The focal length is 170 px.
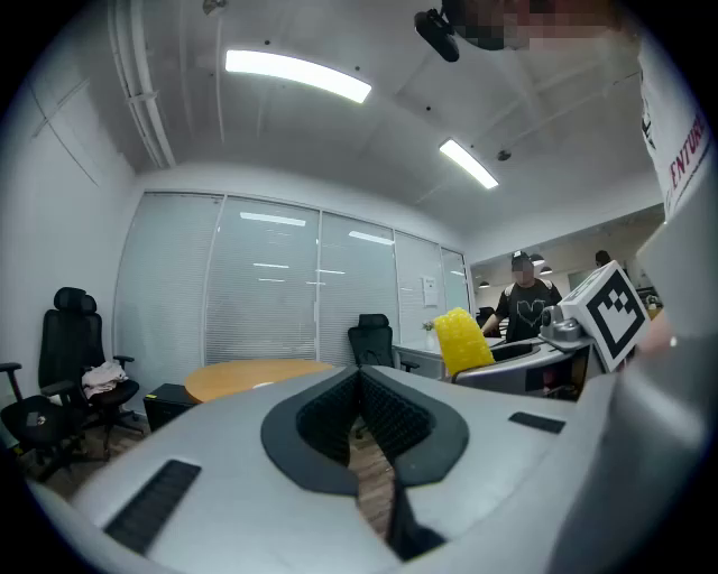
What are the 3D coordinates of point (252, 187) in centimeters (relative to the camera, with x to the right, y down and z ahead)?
(-118.5, -109.7, 157.3)

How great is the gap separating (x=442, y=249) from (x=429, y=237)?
1.334ft

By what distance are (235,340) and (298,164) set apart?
2.210 m

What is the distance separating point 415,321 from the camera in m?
2.266

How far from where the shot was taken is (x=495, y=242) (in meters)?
2.896

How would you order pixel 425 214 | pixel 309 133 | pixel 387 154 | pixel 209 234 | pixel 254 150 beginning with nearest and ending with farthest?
pixel 209 234 < pixel 254 150 < pixel 309 133 < pixel 387 154 < pixel 425 214

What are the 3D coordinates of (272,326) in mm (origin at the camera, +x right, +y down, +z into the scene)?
(-808, 393, 1464)

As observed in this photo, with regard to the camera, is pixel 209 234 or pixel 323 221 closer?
pixel 209 234

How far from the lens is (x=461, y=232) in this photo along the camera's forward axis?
3481mm

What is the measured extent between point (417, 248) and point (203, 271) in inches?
108.95

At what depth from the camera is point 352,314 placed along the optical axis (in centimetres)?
185.4

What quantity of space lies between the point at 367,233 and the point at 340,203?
20.94 inches

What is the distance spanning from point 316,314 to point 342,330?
326mm

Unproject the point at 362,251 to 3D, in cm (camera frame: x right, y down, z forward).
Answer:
(5.6, -41.4, 207.1)

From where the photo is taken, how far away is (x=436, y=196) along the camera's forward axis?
10.554ft

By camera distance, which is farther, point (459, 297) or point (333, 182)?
point (459, 297)

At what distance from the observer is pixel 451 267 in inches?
118.01

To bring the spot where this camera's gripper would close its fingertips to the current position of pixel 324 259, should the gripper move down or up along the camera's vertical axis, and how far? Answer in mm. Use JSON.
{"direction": "up", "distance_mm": 333}

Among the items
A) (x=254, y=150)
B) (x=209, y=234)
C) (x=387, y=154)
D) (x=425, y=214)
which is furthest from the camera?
(x=425, y=214)

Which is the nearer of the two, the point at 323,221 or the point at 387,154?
the point at 323,221

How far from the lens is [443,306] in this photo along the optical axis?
263.2 centimetres

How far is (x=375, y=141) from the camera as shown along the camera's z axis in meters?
2.180

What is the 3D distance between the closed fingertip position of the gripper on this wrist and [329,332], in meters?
1.672

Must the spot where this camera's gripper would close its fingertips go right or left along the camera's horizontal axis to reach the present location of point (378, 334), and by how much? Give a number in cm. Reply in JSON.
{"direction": "right", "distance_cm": 21.3}

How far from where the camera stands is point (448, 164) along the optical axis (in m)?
2.444

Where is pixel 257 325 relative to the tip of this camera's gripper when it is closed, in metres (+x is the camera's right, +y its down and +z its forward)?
(-0.937, 0.323, 1.295)

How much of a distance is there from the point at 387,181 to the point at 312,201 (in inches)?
58.10
